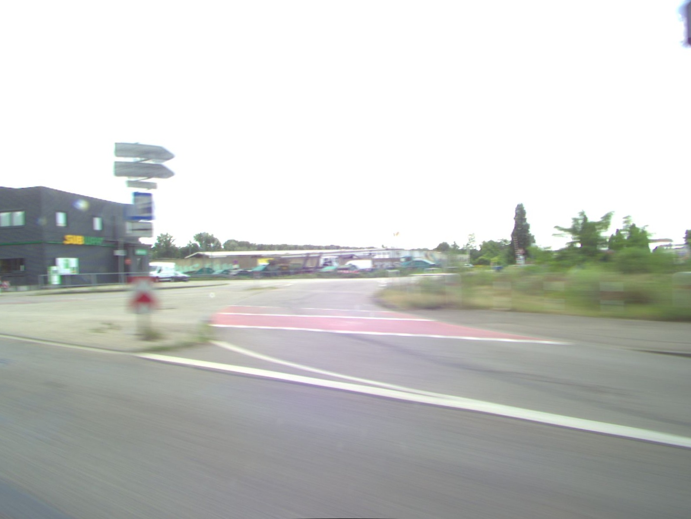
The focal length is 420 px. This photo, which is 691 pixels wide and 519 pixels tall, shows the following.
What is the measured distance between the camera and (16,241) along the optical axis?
105 ft

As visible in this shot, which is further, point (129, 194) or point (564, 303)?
point (564, 303)

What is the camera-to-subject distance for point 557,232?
3895cm

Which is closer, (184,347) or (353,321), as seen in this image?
(184,347)

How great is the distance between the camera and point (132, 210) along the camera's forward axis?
8825mm

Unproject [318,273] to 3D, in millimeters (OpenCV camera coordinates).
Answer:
(-3321, 1721, 51561)

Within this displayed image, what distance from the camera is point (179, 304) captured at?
56.9ft

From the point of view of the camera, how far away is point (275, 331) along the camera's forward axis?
971 cm

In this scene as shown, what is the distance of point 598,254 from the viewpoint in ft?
120

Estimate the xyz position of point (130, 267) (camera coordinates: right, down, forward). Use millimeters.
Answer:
(-19579, 708, 38579)

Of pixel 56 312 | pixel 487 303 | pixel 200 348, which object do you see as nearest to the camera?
pixel 200 348

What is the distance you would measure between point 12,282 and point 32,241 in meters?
4.23

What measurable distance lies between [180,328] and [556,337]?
8665 mm

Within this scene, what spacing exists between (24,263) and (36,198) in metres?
8.36

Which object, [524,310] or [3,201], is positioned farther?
[3,201]

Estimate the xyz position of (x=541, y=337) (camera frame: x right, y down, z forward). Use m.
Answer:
(4.06, 1.57, 8.77)

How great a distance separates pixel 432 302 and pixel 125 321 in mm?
9112

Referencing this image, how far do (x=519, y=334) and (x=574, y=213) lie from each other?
33.1 metres

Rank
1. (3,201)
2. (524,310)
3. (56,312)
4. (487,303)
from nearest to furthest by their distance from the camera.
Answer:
(524,310)
(487,303)
(56,312)
(3,201)

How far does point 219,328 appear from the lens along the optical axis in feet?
34.1

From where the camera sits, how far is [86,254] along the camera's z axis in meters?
35.0

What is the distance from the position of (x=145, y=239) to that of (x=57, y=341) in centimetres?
321

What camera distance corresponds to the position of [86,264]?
115 feet
